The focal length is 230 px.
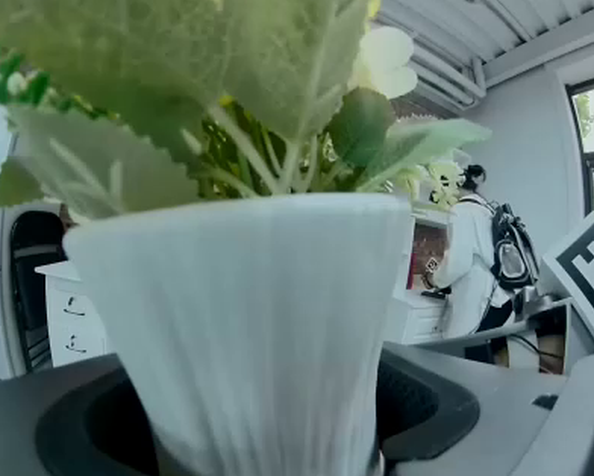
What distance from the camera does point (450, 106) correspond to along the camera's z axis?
79.48 inches

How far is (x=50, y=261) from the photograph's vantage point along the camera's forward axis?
94.1cm

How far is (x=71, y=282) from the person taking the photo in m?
0.724

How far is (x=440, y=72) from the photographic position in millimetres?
1634

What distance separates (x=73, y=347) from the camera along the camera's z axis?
725 mm

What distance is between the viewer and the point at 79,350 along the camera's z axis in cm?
73.7

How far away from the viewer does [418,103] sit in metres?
2.044

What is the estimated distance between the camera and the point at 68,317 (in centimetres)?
72.1
